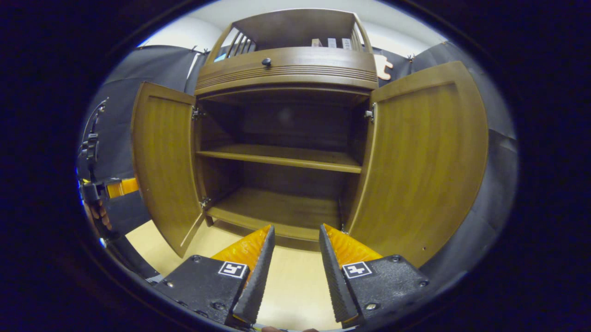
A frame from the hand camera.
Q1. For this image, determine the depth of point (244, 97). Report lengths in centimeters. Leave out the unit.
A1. 42.6

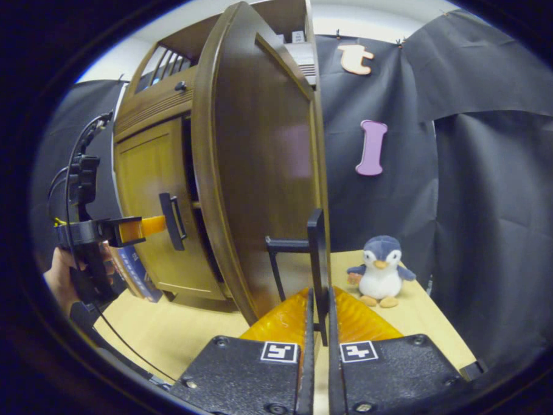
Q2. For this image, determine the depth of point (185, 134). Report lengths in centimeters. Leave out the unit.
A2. 36.2

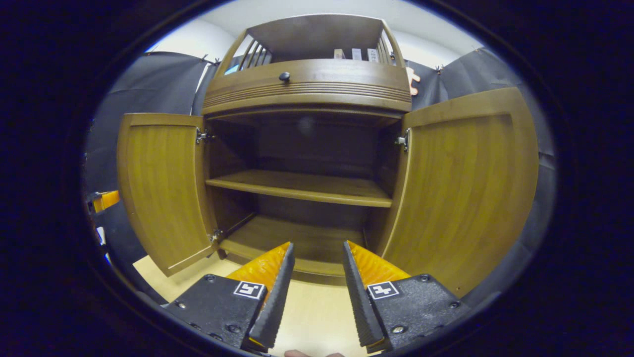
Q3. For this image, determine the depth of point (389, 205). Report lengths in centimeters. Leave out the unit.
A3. 32.8

